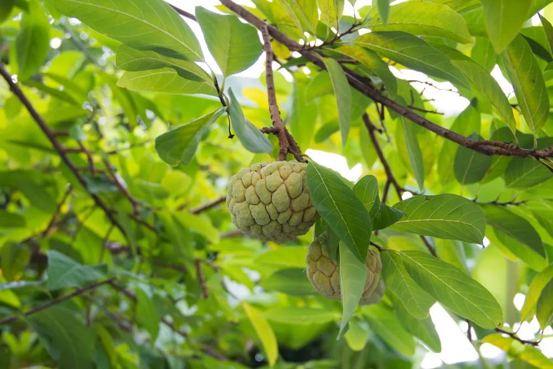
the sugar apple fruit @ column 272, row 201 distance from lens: 48.7 cm
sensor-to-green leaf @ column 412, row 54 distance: 50.9 cm
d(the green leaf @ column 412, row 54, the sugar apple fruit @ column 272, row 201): 16.8 cm
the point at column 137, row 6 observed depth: 45.8 cm
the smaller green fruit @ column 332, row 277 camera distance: 49.4 cm
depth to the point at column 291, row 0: 52.8 cm
